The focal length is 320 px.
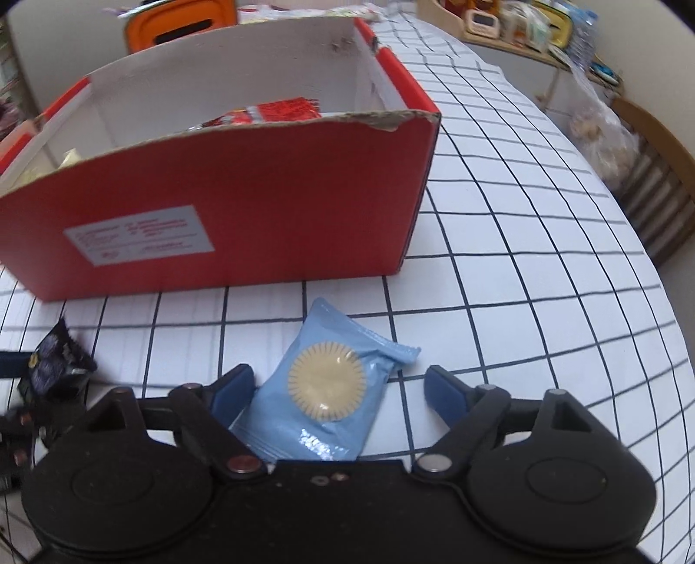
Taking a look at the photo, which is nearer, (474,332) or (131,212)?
(131,212)

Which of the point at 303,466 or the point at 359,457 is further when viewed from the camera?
the point at 359,457

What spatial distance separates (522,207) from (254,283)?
0.218 m

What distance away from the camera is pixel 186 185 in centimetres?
11.2

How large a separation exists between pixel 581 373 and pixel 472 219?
0.135m

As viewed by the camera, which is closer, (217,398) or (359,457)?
(217,398)

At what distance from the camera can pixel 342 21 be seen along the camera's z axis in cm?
20.9

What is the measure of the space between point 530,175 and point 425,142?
22.0cm

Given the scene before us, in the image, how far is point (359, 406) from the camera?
5.76 inches

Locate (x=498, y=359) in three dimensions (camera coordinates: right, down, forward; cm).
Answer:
(8.9, 3.7, 16.6)

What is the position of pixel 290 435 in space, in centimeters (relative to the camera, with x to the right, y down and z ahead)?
(-2.2, 6.0, 12.7)

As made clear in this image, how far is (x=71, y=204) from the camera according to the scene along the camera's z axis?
105 millimetres

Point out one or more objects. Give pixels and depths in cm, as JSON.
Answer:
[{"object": "checked tablecloth", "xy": [521, 217], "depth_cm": 22.6}, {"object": "blue snack packet", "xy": [324, 399], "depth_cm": 14.0}]

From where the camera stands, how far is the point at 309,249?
16.2cm

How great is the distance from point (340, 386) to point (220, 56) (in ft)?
0.980

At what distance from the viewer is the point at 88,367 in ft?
0.462

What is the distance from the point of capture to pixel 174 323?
0.176m

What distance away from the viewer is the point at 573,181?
260 mm
